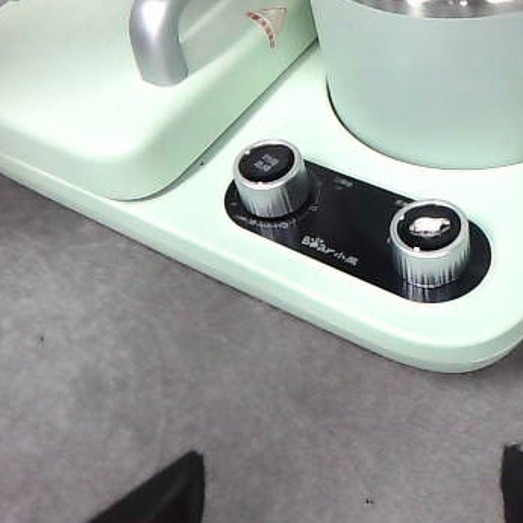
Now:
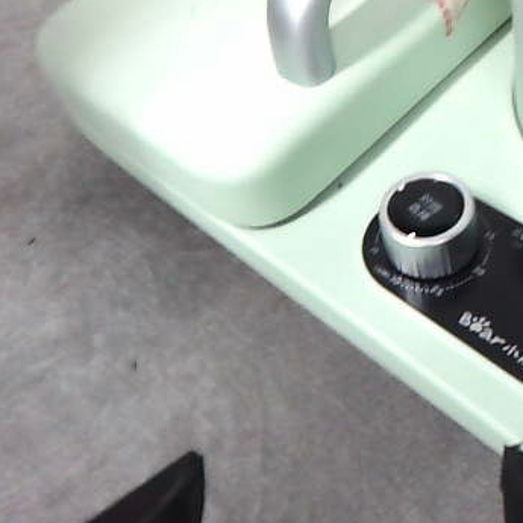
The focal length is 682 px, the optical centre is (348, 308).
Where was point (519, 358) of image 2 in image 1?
[345, 259]
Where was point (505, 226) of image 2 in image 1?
[328, 176]
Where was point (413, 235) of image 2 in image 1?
[260, 183]
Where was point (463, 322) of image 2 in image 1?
[304, 242]
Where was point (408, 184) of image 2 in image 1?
[252, 149]
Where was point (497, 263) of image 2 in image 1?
[326, 201]
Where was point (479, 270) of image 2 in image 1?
[313, 207]
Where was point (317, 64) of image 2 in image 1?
[173, 69]
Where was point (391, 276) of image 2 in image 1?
[249, 220]
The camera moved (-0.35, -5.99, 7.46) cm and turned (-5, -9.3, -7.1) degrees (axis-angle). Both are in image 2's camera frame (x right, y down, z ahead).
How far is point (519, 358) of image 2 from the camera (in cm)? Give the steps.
Same point in image 1: (345, 259)
Lens distortion: small
With the camera's turn undone = (345, 259) rotated by (5, 9.3, 7.1) degrees = (467, 205)
Disparity in y = 205 − 358 = -153 px
Pixels from centre = 205 − 308 = -103 px
Depth = (focal length × move down − pixels from centre × move ahead) ÷ disparity = (682 × (-5.99) − (-103) × 7.46) ÷ (-153) = (-4085.18 − (-768.38)) ÷ (-153) = -3316.8 ÷ (-153) = 21.7 cm
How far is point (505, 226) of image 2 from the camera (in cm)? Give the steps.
Same point in image 1: (328, 176)
Lens distortion: small
With the camera's turn undone = (328, 176) rotated by (5, 9.3, 7.1) degrees = (461, 117)
Disparity in y = 117 − 226 = -109 px
Pixels from centre = 117 − 308 = -191 px
Depth = (focal length × move down − pixels from centre × move ahead) ÷ disparity = (682 × (-5.99) − (-191) × 7.46) ÷ (-109) = (-4085.18 − (-1424.86)) ÷ (-109) = -2660.32 ÷ (-109) = 24.4 cm
